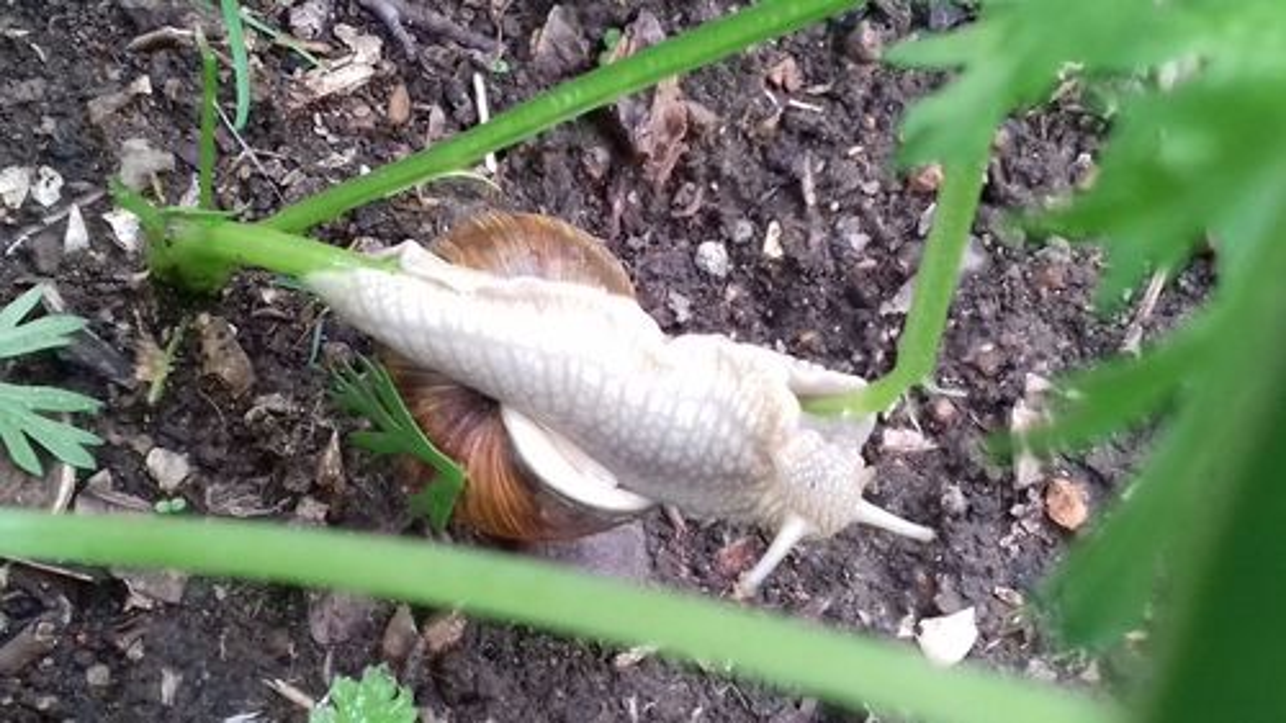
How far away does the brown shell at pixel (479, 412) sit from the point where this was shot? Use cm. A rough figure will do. 33 cm
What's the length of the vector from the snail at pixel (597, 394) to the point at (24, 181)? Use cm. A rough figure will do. 8 cm
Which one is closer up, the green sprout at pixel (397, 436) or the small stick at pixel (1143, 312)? The green sprout
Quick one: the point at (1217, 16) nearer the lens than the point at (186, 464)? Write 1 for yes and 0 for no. 1
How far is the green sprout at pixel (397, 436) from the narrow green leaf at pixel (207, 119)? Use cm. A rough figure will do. 4 cm
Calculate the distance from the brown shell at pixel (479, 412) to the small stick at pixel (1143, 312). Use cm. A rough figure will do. 11 cm
